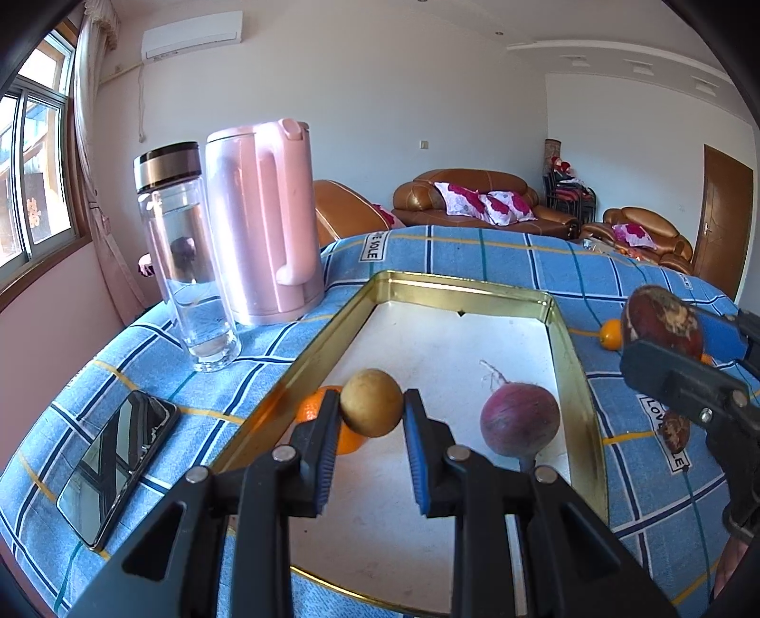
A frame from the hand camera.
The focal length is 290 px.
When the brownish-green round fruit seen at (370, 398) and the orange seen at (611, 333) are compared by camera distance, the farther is the orange.
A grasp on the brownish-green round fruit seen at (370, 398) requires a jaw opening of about twenty-four millimetres.
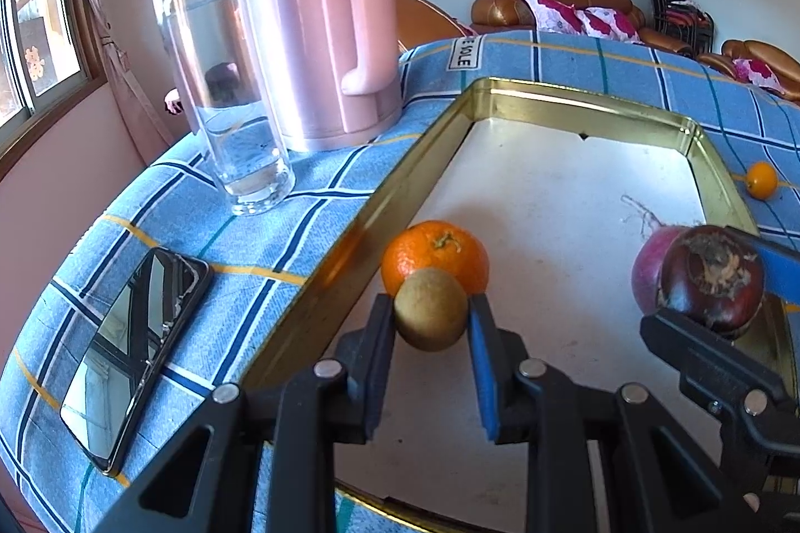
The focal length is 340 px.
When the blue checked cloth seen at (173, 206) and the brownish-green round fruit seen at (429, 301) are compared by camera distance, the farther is the blue checked cloth.
